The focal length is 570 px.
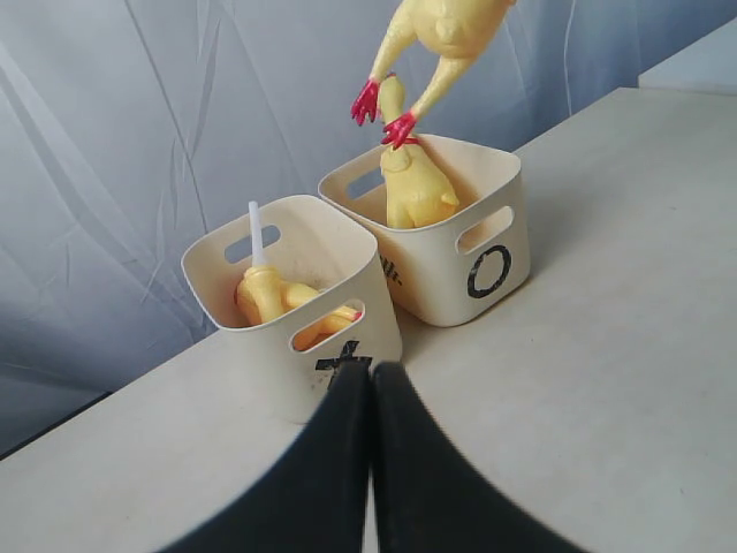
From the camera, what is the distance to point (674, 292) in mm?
595

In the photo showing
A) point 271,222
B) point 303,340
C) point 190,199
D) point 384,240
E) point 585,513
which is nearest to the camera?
point 585,513

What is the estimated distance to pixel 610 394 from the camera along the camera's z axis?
1.681ft

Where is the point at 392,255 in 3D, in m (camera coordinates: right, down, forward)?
(0.027, 0.005, 0.619)

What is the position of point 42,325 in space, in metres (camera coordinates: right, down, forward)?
(-0.483, 0.111, 0.850)

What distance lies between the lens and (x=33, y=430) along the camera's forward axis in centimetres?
100.4

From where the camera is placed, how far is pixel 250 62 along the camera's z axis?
2.711ft

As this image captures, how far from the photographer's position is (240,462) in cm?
57.6

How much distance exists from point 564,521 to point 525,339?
0.660ft

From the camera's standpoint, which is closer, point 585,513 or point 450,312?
point 585,513

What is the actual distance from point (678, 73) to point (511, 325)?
0.674m

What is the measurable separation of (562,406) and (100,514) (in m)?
0.464

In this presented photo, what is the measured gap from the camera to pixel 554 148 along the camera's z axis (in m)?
0.952

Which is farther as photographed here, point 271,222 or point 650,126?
point 650,126

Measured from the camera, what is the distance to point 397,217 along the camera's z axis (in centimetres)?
66.1

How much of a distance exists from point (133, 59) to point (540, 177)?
0.605 meters

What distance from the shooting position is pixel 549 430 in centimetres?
50.0

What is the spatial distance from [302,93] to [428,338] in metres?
0.449

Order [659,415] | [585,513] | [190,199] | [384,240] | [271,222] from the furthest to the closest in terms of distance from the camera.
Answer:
[190,199] → [271,222] → [384,240] → [659,415] → [585,513]

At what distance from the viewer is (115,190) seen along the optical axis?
0.797 metres

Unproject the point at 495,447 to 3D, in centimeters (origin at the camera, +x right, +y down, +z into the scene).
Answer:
(11.3, 17.3, 50.2)

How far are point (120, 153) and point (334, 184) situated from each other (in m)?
0.298

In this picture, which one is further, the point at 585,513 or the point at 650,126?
the point at 650,126
